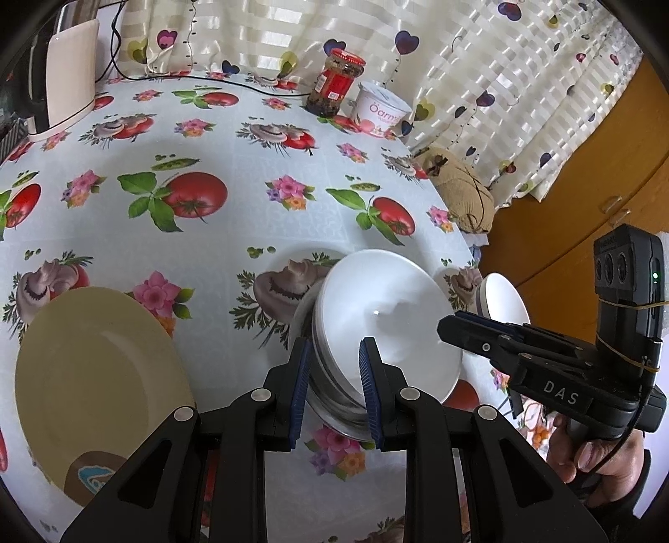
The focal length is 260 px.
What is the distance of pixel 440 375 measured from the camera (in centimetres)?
15.7

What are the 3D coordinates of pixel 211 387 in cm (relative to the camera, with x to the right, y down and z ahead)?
(-8.3, 7.3, 15.2)

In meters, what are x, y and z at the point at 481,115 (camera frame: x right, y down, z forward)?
(0.469, -0.519, 0.585)

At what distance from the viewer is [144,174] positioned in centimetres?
20.1

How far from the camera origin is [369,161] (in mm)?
385

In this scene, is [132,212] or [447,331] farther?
[132,212]

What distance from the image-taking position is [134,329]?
0.394ft

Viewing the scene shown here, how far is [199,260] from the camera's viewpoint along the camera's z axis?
0.626 feet

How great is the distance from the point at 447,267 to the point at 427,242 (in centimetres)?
4.3

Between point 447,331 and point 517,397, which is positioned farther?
point 517,397

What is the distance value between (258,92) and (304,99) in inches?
3.90

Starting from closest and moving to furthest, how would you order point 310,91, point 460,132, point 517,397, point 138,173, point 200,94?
point 138,173 < point 517,397 < point 200,94 < point 310,91 < point 460,132

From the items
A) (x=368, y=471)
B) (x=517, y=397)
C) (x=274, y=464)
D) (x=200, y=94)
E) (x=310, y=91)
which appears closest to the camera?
(x=274, y=464)

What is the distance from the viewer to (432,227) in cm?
36.0

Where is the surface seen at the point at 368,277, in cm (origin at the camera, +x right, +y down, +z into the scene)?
(2.5, -0.2, 18.0)

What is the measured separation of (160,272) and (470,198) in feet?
2.278

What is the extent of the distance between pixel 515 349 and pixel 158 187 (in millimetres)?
319

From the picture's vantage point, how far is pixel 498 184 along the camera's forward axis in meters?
0.755

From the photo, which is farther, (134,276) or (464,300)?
(464,300)

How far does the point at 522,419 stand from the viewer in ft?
0.836

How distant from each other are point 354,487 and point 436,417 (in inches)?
5.83

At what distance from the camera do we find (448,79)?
456mm

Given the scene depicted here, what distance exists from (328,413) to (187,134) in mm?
343
